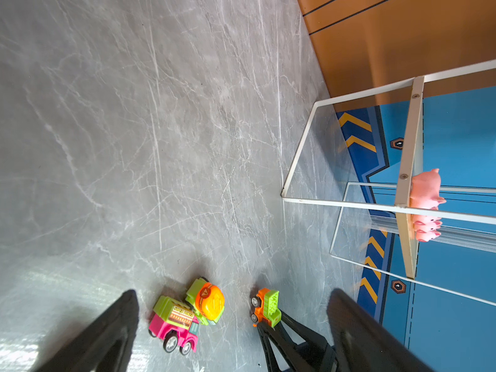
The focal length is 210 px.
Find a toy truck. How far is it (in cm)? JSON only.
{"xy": [264, 301], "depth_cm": 28.4}
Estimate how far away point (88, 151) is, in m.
0.15
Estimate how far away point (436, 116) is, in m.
0.45
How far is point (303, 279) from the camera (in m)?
0.42
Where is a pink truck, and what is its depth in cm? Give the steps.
Pixel: (175, 323)
Edge pixels: (151, 320), (197, 332)
Size in the image = √((197 − 151)² + (332 − 320)²) = 48 px
Physical size ≈ 4.6 cm
Distance from the camera = focal length × physical size ÷ size in the image = 210 × 4.6 ÷ 48 = 20.1 cm
